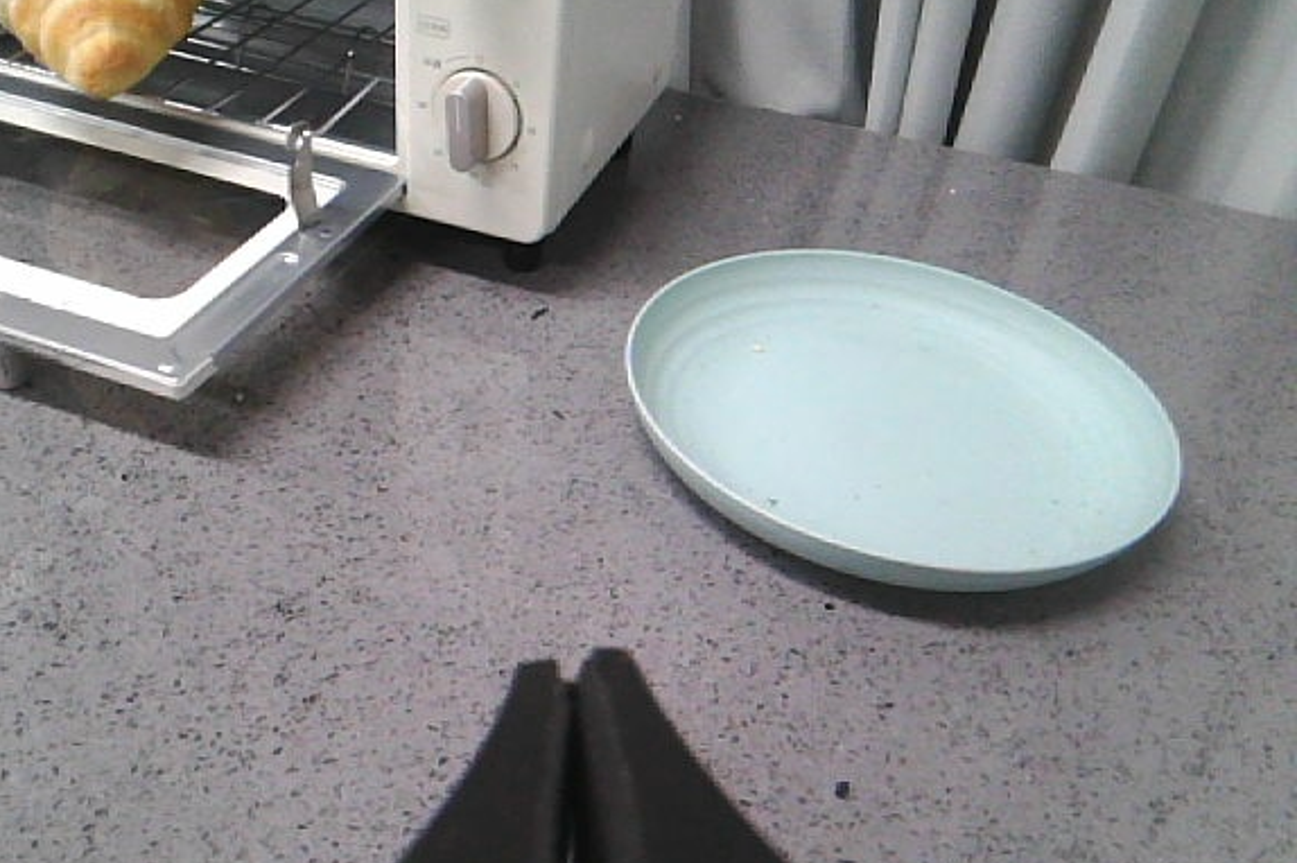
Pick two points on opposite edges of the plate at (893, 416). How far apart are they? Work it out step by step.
True size ≈ 19.4 cm
Edges: (626, 354), (1177, 491)
Apparent size = √((1177 - 626)² + (491 - 354)²) = 568 px
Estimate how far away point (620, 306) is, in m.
0.490
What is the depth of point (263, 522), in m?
0.359
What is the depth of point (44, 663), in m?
0.307
